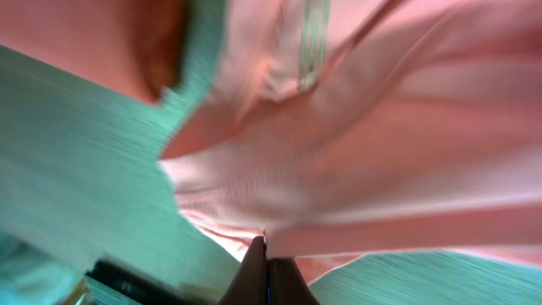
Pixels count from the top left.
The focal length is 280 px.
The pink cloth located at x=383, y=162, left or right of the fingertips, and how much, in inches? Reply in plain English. 1.8 in right.
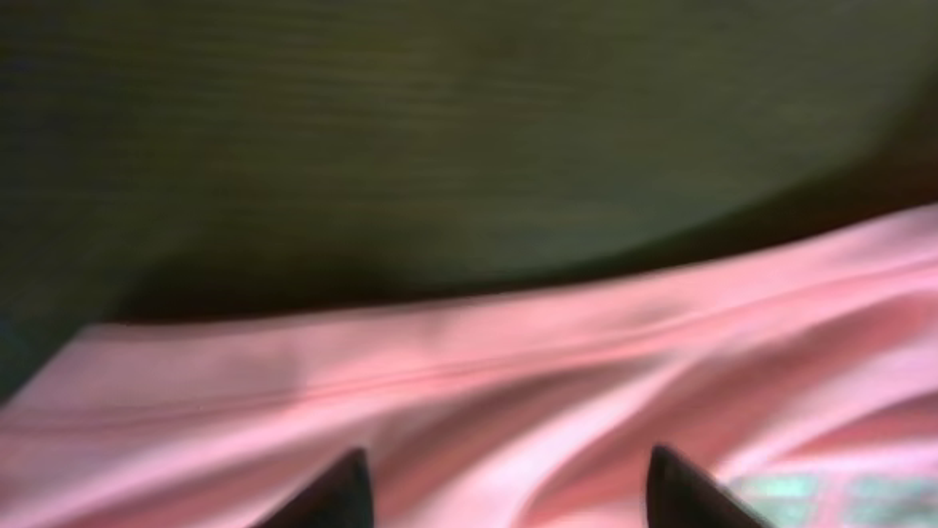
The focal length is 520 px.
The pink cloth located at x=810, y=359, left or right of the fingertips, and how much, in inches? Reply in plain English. 3.7 in right.
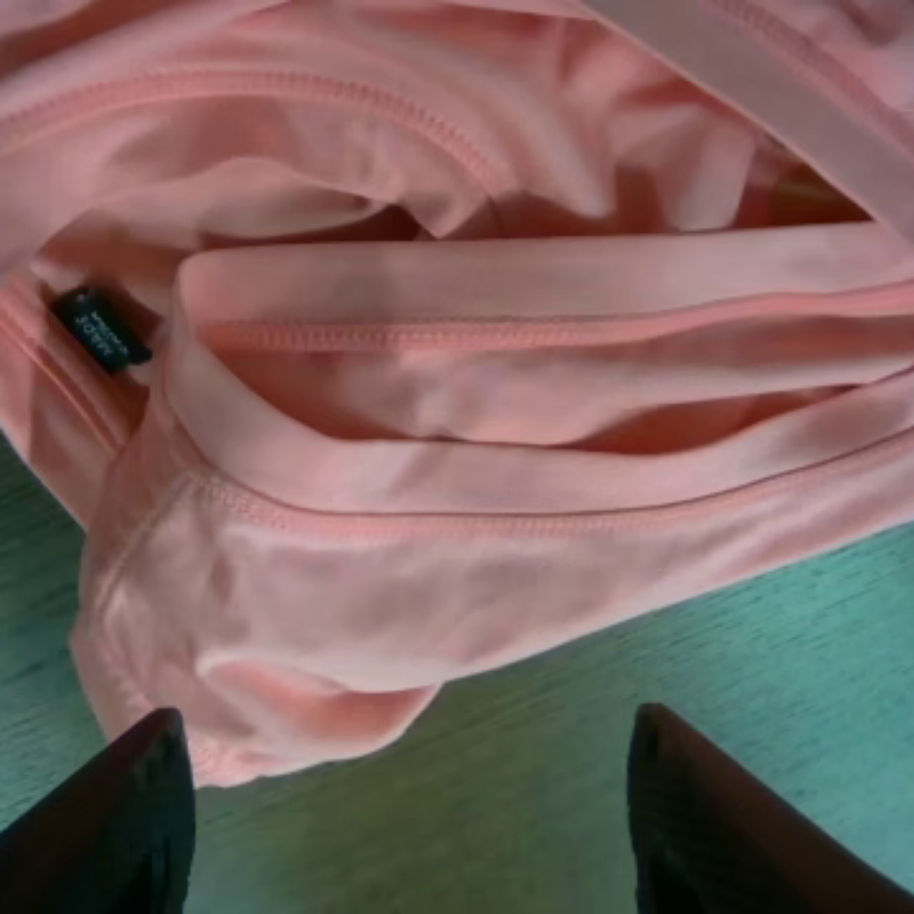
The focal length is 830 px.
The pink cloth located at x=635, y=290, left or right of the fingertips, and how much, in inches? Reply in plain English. 1.7 in right.
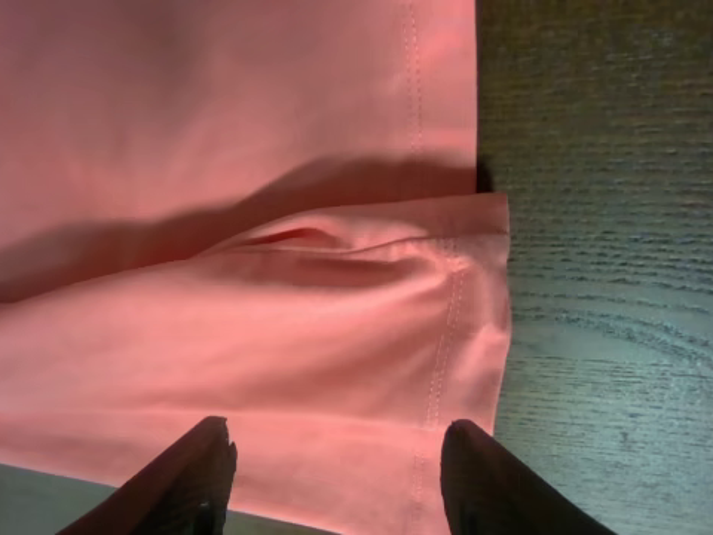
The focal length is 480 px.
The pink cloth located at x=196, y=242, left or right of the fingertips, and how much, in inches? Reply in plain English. 1.9 in left.
